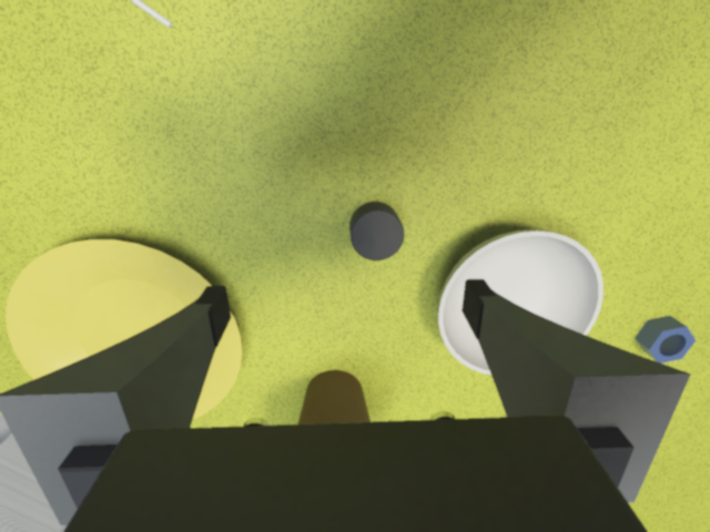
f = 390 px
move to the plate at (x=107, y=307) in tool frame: left 17.5 cm, down 7.8 cm and forward 13.0 cm
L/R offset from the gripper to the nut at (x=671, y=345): right 26.7 cm
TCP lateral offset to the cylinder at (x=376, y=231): right 2.1 cm
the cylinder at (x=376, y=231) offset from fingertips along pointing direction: 11.5 cm
